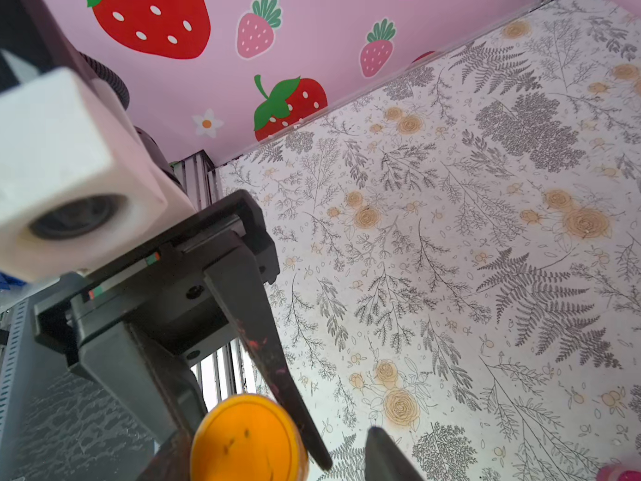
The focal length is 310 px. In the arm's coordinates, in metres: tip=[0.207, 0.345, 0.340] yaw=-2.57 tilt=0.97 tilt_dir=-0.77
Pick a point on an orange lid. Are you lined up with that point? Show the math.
Orange lid: at (249, 453)
Where the gripper would land, going straight down: (278, 449)
Error right in the image: about -0.004 m
Error up in the image: about -0.001 m
Image right, in the arm's axes = (cos(yaw), sin(yaw)) = (cos(-2.57), sin(-2.57)) = (-0.841, -0.541)
Image up, in the arm's axes = (-sin(yaw), cos(yaw)) = (0.541, -0.841)
Move = error right * image right + error up * image up = -0.004 * (-0.841, -0.541) + (-0.001) * (0.541, -0.841) = (0.003, 0.003) m
Goal = tip + move = (0.207, 0.345) + (0.003, 0.003) = (0.210, 0.348) m
Length of the move = sqrt(0.003^2 + 0.003^2) = 0.004 m
Lined up (within 0.02 m)? 0.004 < 0.02, so yes
